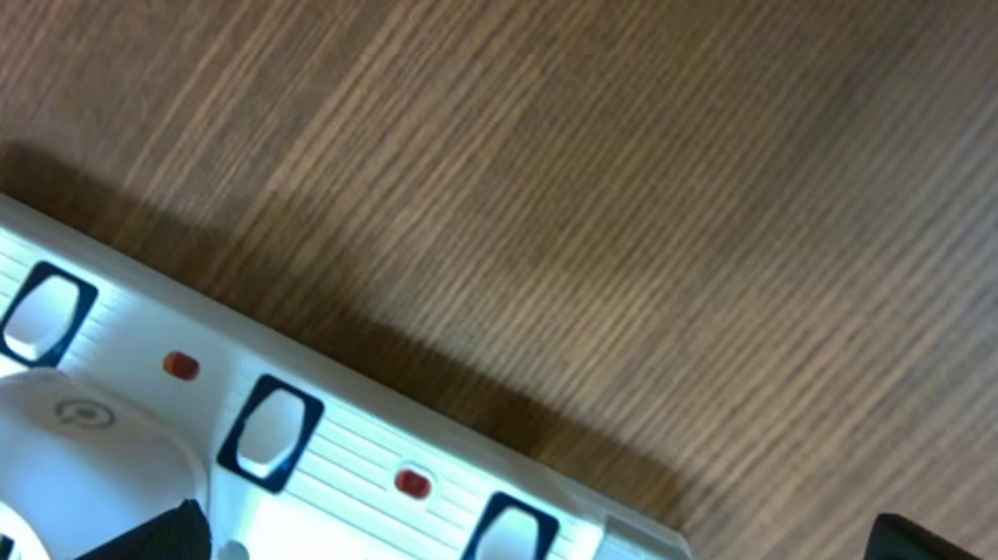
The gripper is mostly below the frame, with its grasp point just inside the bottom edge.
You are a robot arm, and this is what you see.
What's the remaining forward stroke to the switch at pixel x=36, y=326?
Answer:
0.053m
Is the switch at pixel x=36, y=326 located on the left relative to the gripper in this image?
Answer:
yes
